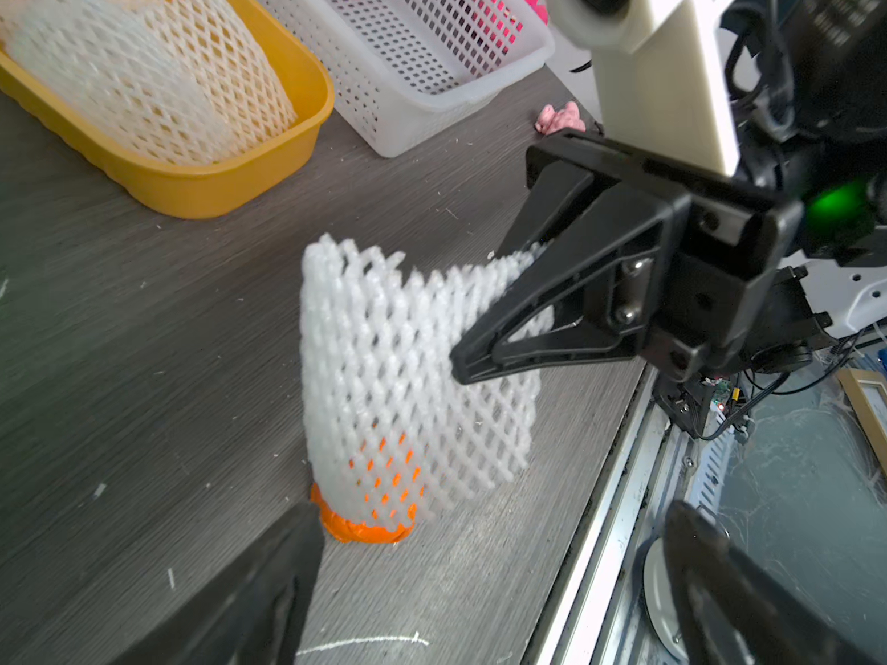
How far should I advance the hand so its fingertips are level with the yellow tub at pixel (178, 191)? Roughly is fine. Reply in plain English. Answer: The yellow tub at pixel (178, 191) lies ahead of the gripper tips, along the gripper axis, by 180 mm.
From the wrist camera view, is the yellow tub at pixel (178, 191) on the gripper's left side? Answer: Yes
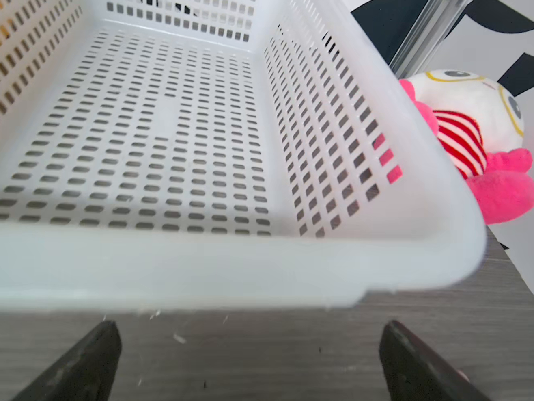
How far should I advance the hand so its fingertips are level with the white basket at pixel (151, 81)? Roughly is fine. Reply in plain English. Answer: The white basket at pixel (151, 81) lies ahead of the gripper tips, along the gripper axis, by 217 mm.
From the wrist camera view, is the white basket at pixel (151, 81) on the gripper's left side? Answer: Yes
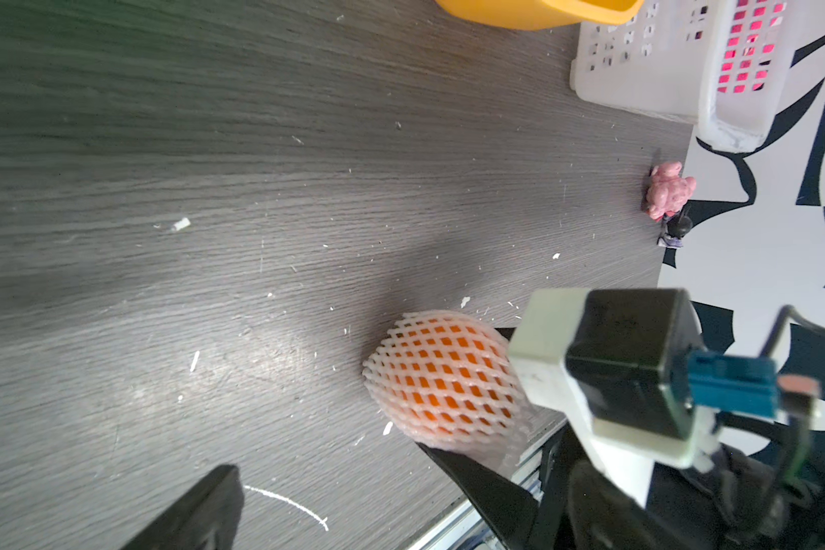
How far should I advance the hand so its fingertips are level with the white basket at pixel (693, 64)? Roughly is fine. Reply in plain English. Answer: The white basket at pixel (693, 64) lies ahead of the gripper tips, along the gripper axis, by 178 mm.
From the wrist camera view, is the white basket at pixel (693, 64) on the gripper's left side? Answer: No
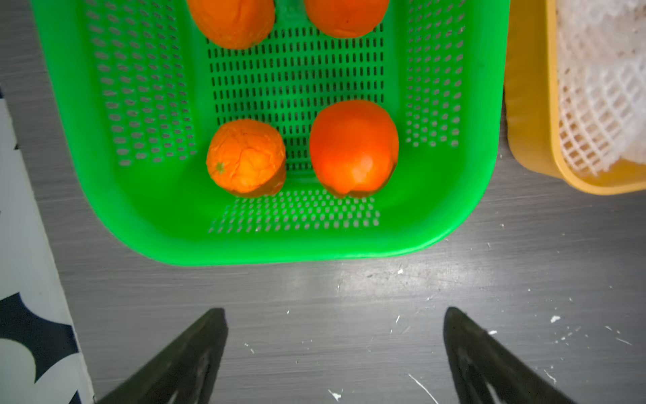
How far should I advance the hand so its fingertips are level with the yellow tray at pixel (530, 73)? Roughly is fine. Reply in plain English. Answer: The yellow tray at pixel (530, 73) lies ahead of the gripper tips, along the gripper axis, by 132 mm.
From the wrist camera view, is the green basket at pixel (149, 87) on the gripper's left side? Answer: Yes
